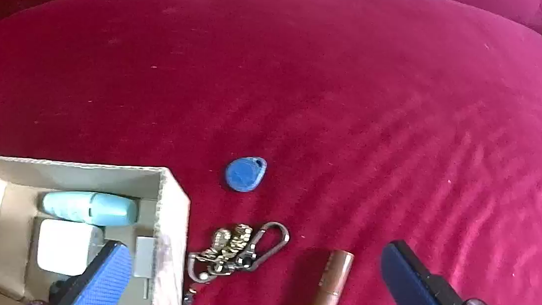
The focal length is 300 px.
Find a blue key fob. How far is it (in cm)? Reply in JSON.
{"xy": [245, 174], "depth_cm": 23.6}
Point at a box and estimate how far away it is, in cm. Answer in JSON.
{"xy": [170, 257], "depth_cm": 17.7}
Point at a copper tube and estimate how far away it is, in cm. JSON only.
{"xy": [326, 297], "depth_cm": 19.2}
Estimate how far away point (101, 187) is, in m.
0.207
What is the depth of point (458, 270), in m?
0.203
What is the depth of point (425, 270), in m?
0.082
